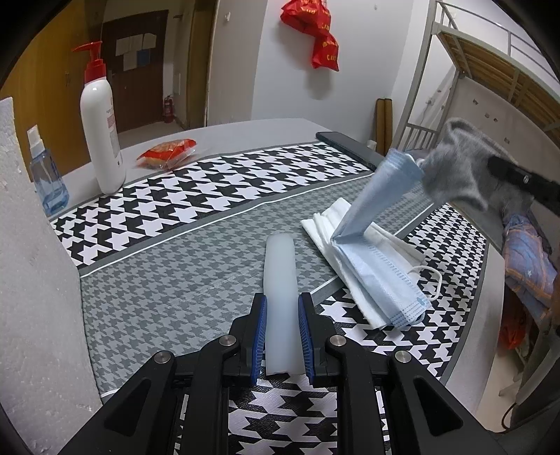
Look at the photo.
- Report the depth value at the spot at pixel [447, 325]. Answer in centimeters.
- 14.4 centimeters
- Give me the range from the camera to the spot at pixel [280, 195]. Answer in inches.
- 9.3 inches
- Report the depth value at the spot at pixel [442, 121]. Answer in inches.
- 54.4 inches
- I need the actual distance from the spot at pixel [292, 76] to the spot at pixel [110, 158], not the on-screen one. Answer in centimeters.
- 133.9 centimeters
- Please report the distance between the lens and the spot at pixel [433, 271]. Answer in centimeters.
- 18.9 centimeters
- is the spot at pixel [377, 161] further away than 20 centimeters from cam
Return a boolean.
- True
